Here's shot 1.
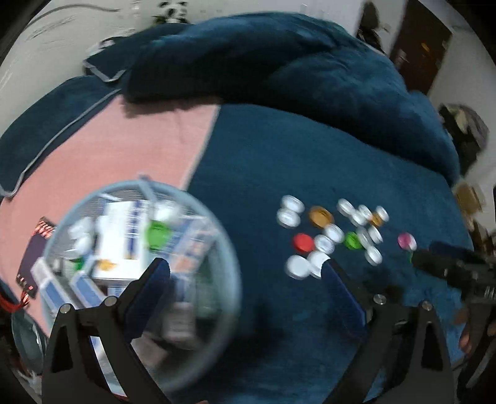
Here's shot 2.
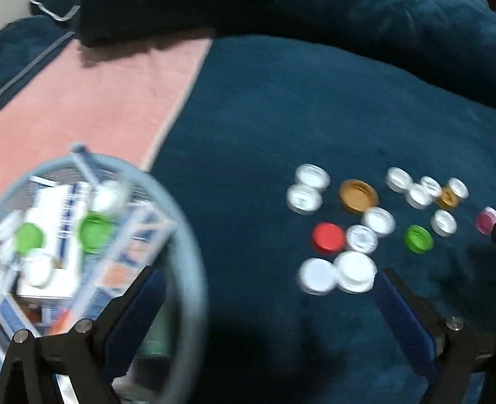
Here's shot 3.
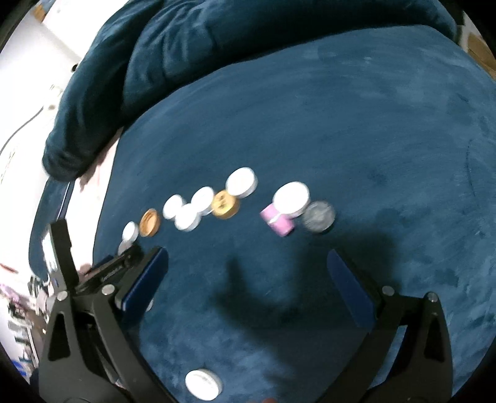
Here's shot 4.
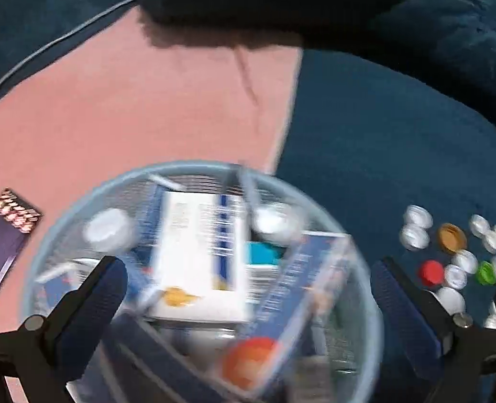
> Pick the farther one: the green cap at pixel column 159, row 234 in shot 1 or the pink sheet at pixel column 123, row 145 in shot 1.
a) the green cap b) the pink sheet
b)
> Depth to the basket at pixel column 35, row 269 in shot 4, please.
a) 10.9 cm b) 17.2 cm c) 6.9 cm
b)
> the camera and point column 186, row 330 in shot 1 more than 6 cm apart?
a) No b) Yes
b)
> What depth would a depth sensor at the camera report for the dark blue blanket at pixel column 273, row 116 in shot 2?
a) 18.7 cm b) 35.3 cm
b)
